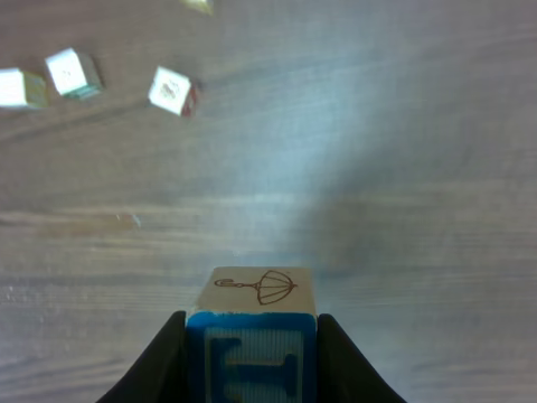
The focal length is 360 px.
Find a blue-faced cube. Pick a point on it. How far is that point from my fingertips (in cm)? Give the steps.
Where the fingertips would meet: at (263, 333), depth ≈ 9.5 cm
Blue-faced cube: at (251, 325), depth ≈ 7.9 cm
Ahead = object depth - fingertip depth = 7.9 - 9.5 = -1.6 cm
Right of the fingertips ≈ -0.3 cm
Down from the fingertips ≈ -0.7 cm
Straight-line distance = √(ahead² + right² + down²) = √((-1.6)² + (-0.3)² + (-0.7)²) = 1.8 cm
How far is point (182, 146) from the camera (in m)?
0.348
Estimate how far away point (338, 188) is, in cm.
33.0
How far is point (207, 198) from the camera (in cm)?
35.0
